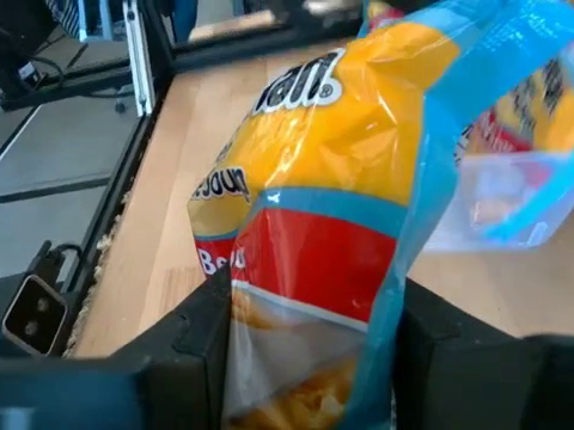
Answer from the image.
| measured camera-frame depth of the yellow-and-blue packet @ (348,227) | 2.9 in |
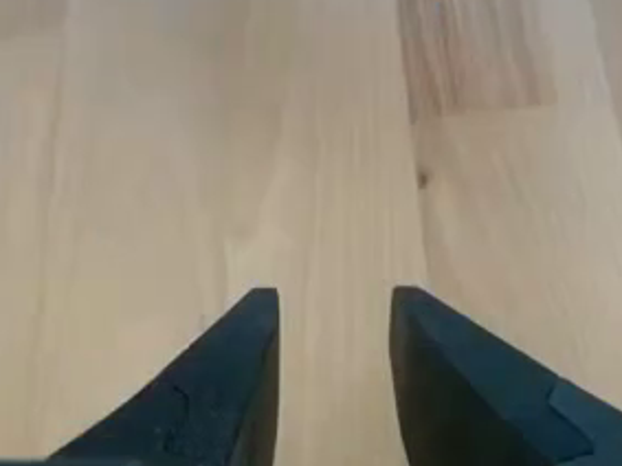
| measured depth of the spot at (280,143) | 7.0 in |
